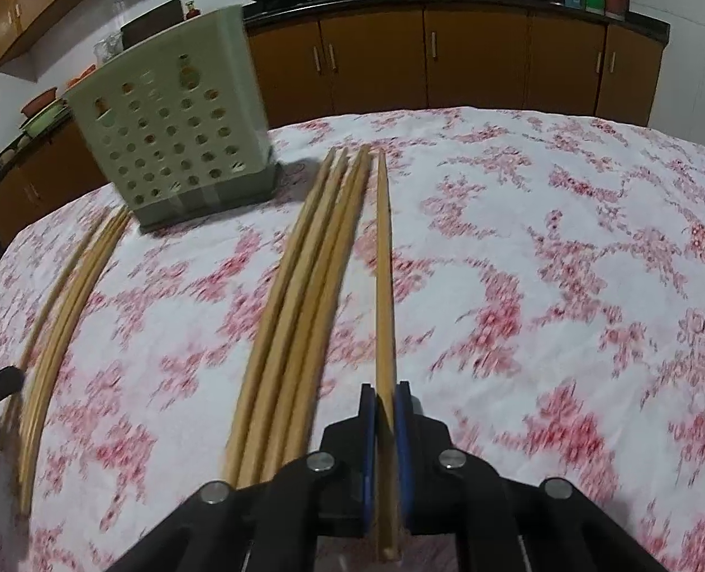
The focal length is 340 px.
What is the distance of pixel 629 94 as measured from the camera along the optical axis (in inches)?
39.97

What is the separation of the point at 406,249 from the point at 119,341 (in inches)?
7.15

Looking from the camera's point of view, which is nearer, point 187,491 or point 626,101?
point 187,491

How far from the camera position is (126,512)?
4.16 inches

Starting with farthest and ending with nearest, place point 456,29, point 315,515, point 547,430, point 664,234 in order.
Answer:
point 456,29
point 664,234
point 547,430
point 315,515

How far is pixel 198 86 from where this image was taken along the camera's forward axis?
17.2cm

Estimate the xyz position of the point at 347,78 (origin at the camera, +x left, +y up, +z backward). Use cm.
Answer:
(3.8, 81.4, -116.8)

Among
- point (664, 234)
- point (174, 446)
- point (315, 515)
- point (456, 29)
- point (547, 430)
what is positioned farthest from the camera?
point (456, 29)

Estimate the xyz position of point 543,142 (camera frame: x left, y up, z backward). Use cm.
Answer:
(-17.3, 13.8, -26.3)

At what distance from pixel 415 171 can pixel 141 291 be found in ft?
0.690

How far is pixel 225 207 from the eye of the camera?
0.244 meters

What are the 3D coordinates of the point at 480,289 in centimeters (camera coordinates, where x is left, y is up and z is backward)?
(-6.2, -0.1, -15.8)

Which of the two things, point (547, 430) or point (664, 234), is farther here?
point (664, 234)

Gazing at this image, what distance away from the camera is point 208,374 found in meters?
0.150

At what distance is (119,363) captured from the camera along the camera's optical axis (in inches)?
6.42

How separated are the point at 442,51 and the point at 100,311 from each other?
4.465 feet

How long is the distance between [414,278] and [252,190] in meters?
0.142

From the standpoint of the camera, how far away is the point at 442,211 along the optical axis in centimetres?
20.4

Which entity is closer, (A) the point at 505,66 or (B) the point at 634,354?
(B) the point at 634,354

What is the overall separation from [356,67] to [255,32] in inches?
16.76

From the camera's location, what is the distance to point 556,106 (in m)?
1.166

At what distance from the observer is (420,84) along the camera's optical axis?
3.862ft

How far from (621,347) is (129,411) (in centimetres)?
24.4
